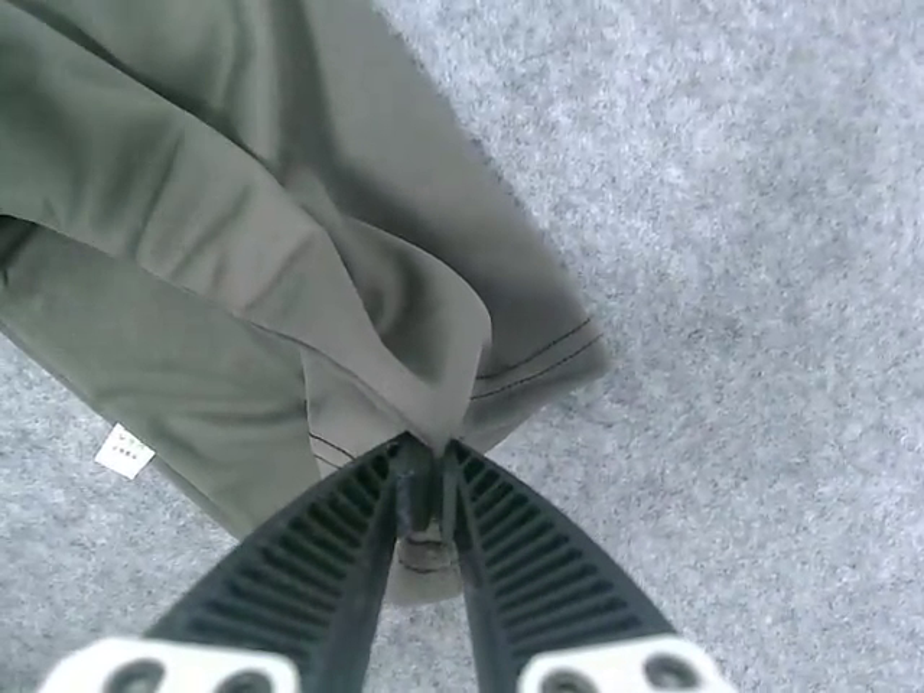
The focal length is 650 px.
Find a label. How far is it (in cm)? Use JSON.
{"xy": [123, 449], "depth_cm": 22.6}
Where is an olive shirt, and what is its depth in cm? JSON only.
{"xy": [188, 260], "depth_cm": 19.1}
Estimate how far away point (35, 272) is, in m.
0.193
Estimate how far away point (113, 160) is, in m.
0.181
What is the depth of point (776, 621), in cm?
30.3
